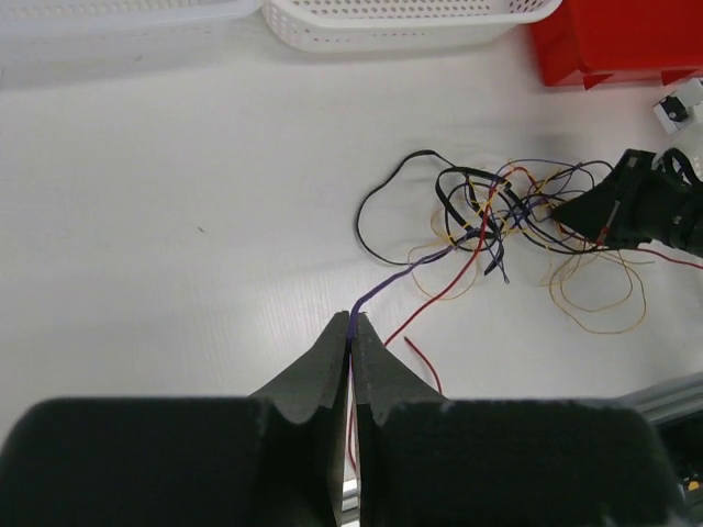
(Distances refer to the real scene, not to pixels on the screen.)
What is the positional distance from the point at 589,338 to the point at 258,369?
15.94 inches

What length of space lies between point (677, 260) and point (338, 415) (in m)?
0.69

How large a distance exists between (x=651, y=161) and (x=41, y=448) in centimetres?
50.6

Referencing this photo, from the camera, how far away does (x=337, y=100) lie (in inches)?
18.42

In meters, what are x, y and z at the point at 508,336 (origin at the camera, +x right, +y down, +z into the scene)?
(0.180, 0.077, 0.502)

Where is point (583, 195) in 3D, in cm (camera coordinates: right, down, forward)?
(25.4, -8.2, 47.4)

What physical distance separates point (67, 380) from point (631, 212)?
55.1cm

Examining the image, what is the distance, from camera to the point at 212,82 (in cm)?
43.1

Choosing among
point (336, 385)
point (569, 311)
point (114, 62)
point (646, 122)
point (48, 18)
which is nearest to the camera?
point (336, 385)

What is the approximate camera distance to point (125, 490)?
29mm

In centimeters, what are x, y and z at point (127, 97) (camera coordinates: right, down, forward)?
(-21.6, -16.5, 40.7)

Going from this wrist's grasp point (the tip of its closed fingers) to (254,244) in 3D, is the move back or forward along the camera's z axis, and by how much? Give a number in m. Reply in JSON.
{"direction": "forward", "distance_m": 0.279}

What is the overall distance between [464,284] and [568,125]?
0.870 ft

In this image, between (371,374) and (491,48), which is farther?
(491,48)

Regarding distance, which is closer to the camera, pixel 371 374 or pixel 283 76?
pixel 371 374

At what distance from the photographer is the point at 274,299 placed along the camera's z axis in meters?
0.43

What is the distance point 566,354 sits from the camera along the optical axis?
1.719 feet

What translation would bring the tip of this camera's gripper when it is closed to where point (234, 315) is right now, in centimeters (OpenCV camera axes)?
(-11.4, 2.7, 26.7)

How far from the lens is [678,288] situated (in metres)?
0.59

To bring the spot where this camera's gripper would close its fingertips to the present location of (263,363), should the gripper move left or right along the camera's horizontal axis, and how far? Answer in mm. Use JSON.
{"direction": "left", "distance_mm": 87}

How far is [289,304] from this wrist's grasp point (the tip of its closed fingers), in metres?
0.29

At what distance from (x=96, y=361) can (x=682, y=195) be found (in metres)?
0.55

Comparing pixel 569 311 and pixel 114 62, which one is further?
pixel 569 311

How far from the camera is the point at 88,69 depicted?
1.305 feet

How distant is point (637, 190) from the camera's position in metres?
0.42

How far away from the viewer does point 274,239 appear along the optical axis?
1.423ft

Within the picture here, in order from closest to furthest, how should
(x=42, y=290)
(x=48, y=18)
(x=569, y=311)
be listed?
1. (x=48, y=18)
2. (x=42, y=290)
3. (x=569, y=311)
